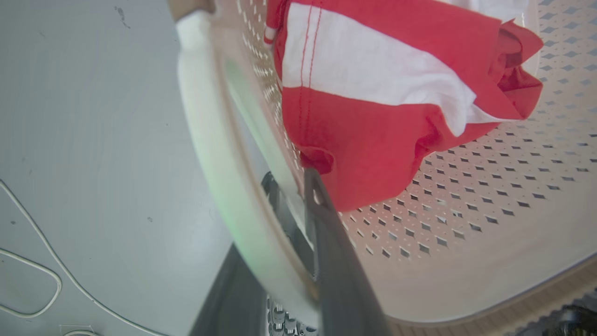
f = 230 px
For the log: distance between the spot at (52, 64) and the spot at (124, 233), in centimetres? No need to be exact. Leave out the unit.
37

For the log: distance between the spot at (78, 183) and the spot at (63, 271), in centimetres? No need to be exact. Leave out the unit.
24

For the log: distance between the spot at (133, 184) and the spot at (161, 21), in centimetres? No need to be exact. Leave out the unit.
33

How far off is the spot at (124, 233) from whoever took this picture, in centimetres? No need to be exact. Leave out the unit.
51

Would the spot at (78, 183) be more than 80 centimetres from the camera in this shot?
no

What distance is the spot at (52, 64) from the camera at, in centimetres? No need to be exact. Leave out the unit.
41

